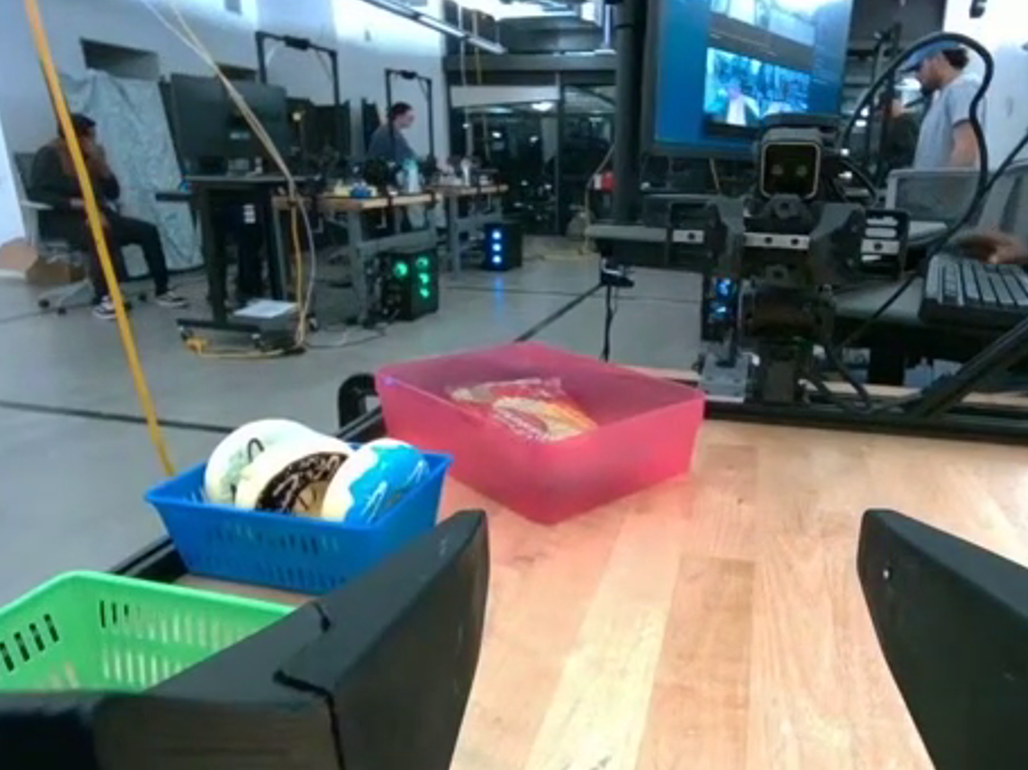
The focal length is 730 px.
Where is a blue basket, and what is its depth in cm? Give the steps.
Position in the image: (254, 547)
Edges: (170, 535), (434, 520)
Size in pixels = √((434 - 170)² + (535 - 520)²) = 264 px
Physical size ≈ 15.1 cm
Depth = focal length × physical size / size in pixels = 730 × 15.1 / 264 = 41.8 cm
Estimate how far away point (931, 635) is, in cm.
8.6
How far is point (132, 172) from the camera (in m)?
4.478
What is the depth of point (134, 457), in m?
2.666
